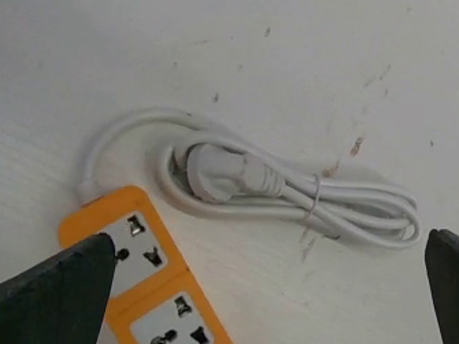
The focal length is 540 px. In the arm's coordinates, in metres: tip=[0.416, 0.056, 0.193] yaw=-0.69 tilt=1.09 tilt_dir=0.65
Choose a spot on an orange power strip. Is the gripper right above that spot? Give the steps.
Orange power strip: at (162, 318)
Spot straight below the gripper: (161, 247)
Offset right in the picture ≈ 0.002 m
Offset up in the picture ≈ -0.037 m
Picture right, in the arm's axes = (cos(yaw), sin(yaw)) = (cos(-0.69), sin(-0.69)) = (0.771, -0.637)
Picture up, in the arm's axes = (-sin(yaw), cos(yaw)) = (0.637, 0.771)
Move = offset right × picture right + offset up × picture up = 0.002 × (0.771, -0.637) + (-0.037) × (0.637, 0.771) = (-0.022, -0.030) m
New position = tip + move = (0.416, 0.056) + (-0.022, -0.030) = (0.394, 0.026) m
Length of the move = √((-0.022)² + (-0.030)²) = 0.037 m
Lined up (within 0.02 m)? 0.037 ≥ 0.02, so no
